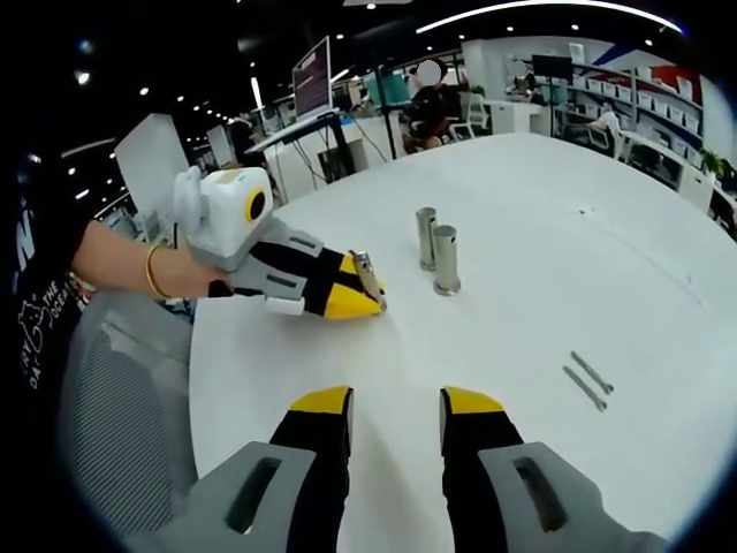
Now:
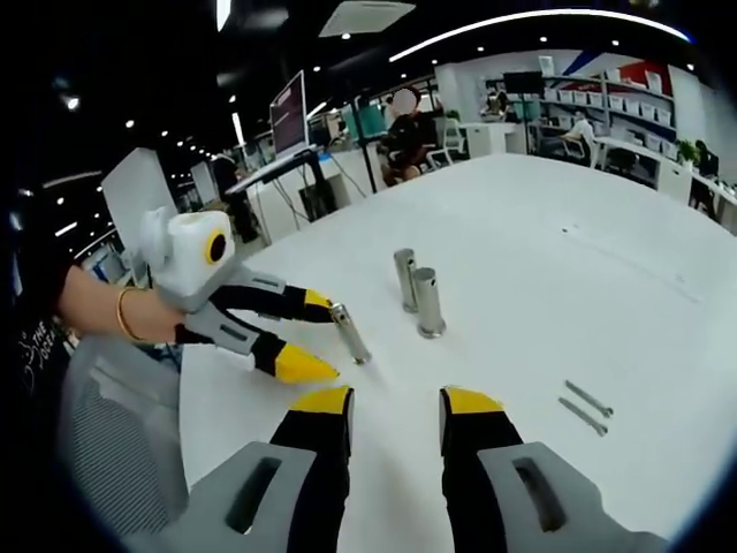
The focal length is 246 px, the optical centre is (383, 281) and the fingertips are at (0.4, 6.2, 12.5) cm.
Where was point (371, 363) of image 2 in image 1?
[386, 314]
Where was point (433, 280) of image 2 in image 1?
[453, 238]
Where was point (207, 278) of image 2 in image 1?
[246, 236]
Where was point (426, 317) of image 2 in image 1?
[443, 274]
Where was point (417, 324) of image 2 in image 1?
[433, 281]
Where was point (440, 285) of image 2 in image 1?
[458, 247]
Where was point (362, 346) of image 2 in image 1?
[380, 296]
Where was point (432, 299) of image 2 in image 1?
[450, 257]
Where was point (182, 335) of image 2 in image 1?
[216, 291]
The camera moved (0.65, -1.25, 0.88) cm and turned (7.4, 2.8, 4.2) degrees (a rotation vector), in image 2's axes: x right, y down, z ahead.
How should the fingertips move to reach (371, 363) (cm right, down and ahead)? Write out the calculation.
Same point in image 1: (386, 314)
Lens distortion: too large to triangulate
Depth by eye ≈ 21.1 cm
Right of the camera ≈ -1.1 cm
Down from the camera ≈ 7.3 cm
Offset = (right, down, depth) − fingertips = (-1.1, 7.3, 21.1) − (0.4, 6.2, 12.5) = (-1.5, 1.1, 8.6) cm
Would closing now pinch that exact spot? no
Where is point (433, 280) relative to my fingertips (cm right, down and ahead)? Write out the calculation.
Same point in image 1: (453, 238)
Lens distortion: too large to triangulate
Depth by eye ≈ 18.9 cm
Right of the camera = (x − centre x) × depth / focal length = (433 − 383) × 18.9 / 246 = 3.8 cm
Down from the camera = (y − centre y) × depth / focal length = (280 − 281) × 18.9 / 246 = -0.1 cm
Offset = (right, down, depth) − fingertips = (3.8, -0.1, 18.9) − (0.4, 6.2, 12.5) = (3.4, -6.3, 6.4) cm
Would closing now pinch that exact spot? no
